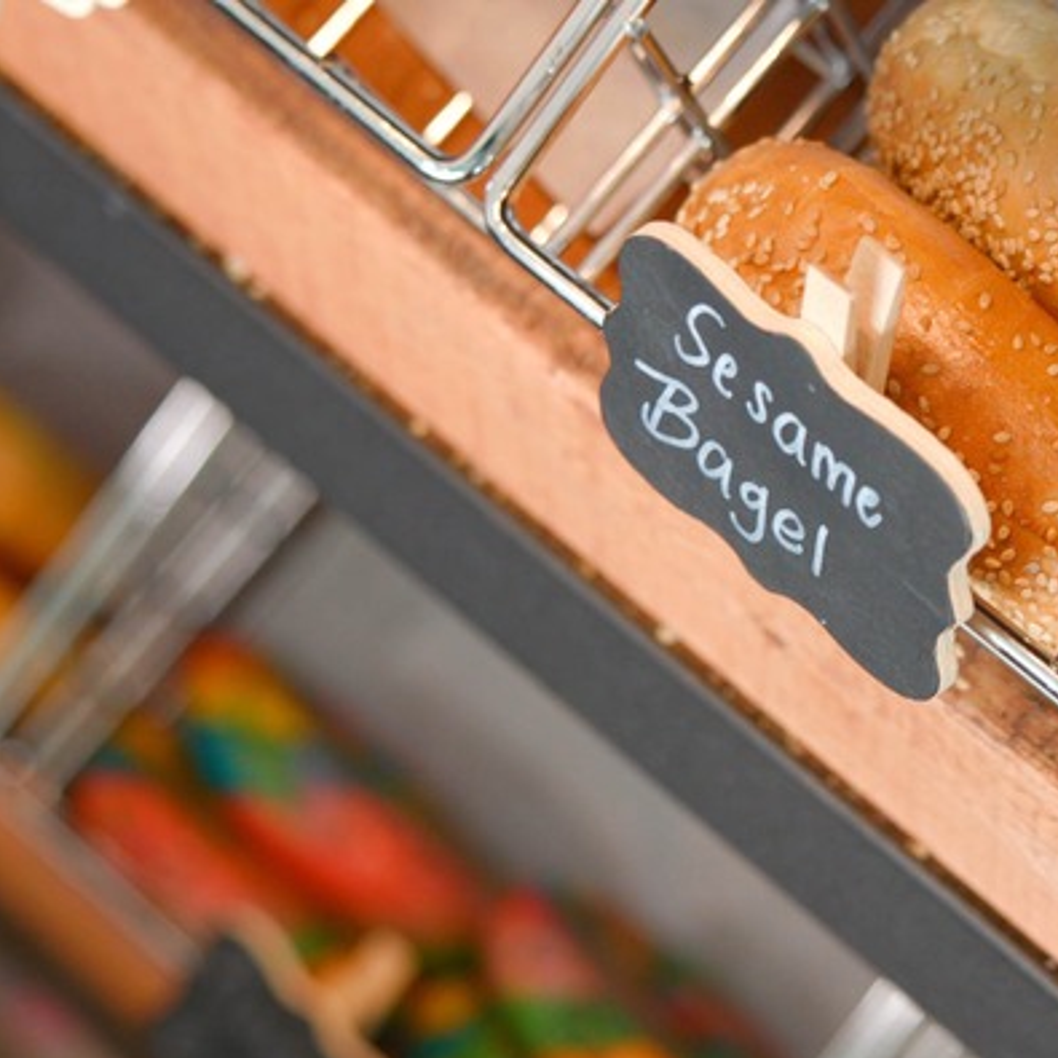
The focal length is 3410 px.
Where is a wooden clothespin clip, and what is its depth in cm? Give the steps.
Location: (858, 309)
Endpoints: (855, 247), (871, 387)
Size in pixels = sqrt((871 - 855)^2 + (387 - 247)^2) = 141 px
True size: about 2.0 cm
Depth = focal length * true size / size in pixels = 3410 * 2.0 / 141 = 48.4 cm
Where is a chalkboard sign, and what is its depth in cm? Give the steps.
Location: (794, 459)
Endpoints: (622, 255), (954, 668)
Size in pixels = sqrt((954 - 622)^2 + (668 - 255)^2) = 530 px
True size: about 7.8 cm
Depth = focal length * true size / size in pixels = 3410 * 7.8 / 530 = 50.2 cm
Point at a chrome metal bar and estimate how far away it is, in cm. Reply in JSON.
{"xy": [92, 561], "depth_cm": 92.0}
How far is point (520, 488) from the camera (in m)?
0.62
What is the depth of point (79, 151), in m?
0.67
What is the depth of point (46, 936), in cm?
97.5
